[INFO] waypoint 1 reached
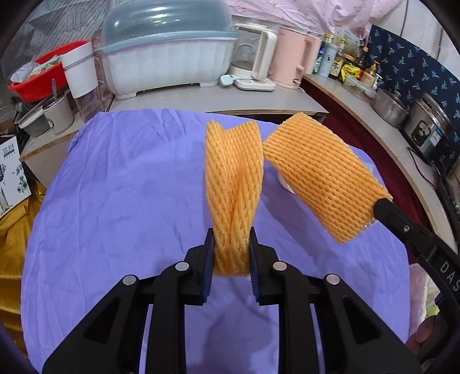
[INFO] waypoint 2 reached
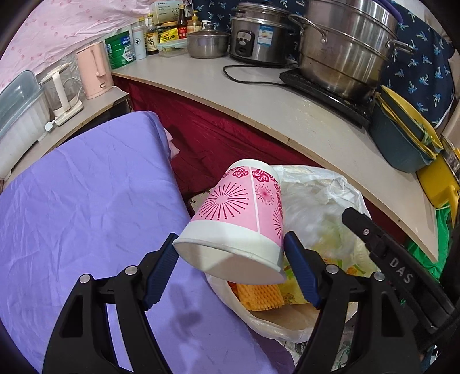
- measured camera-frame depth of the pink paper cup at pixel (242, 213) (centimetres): 10.3
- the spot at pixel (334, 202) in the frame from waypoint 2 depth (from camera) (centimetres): 24.6
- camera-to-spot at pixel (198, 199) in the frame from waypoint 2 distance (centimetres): 52.3
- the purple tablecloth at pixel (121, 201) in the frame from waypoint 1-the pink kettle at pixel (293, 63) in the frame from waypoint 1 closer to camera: purple tablecloth
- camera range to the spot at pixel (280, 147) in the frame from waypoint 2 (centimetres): 35.0
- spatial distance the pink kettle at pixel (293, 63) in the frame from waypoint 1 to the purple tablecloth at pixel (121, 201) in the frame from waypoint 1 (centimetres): 66.8
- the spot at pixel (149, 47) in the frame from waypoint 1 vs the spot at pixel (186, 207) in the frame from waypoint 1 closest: spot at pixel (186, 207) in the frame from waypoint 1
